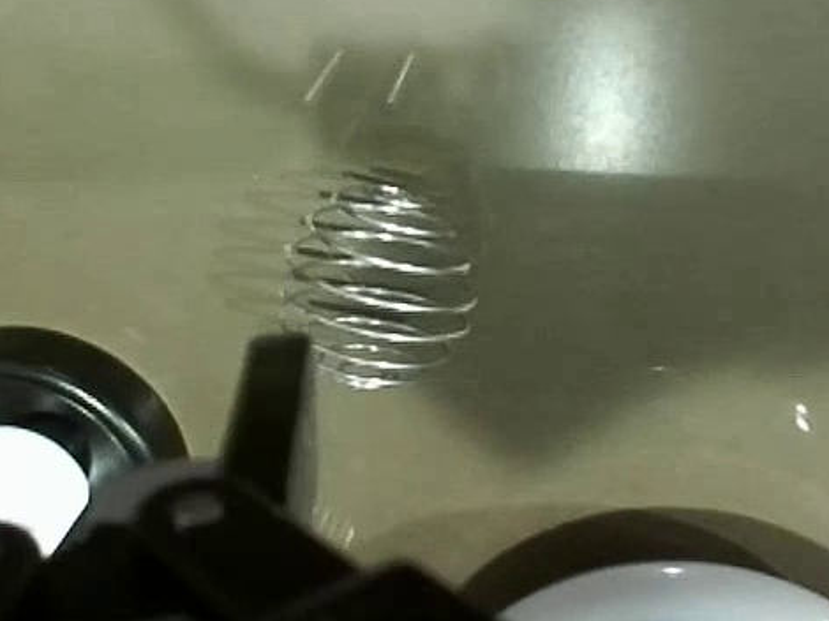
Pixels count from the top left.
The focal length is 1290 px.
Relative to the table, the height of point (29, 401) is 2.1 cm.
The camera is 32.9 cm above the table.
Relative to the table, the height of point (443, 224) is 0.0 cm.
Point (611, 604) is 5.0 cm above the table.
